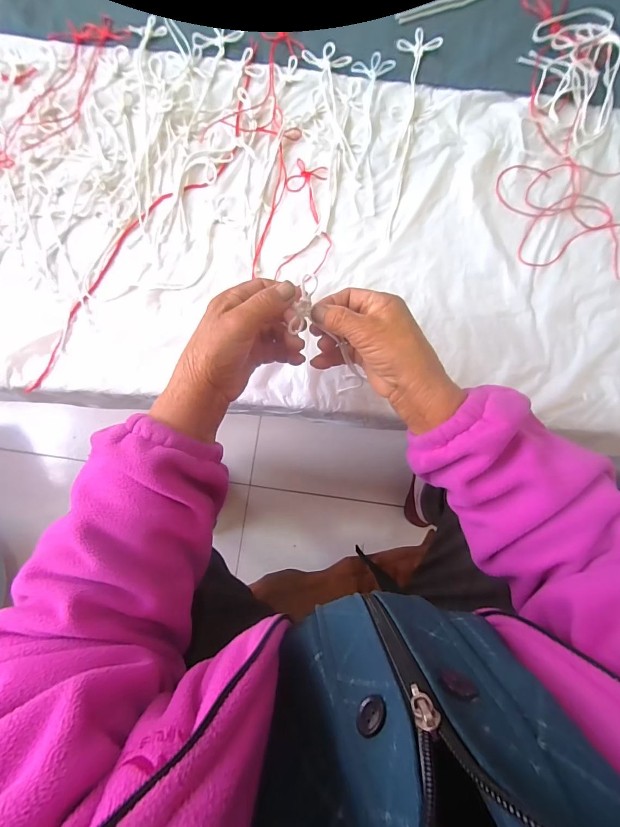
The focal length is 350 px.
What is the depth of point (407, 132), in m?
0.415
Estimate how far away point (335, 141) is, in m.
0.413
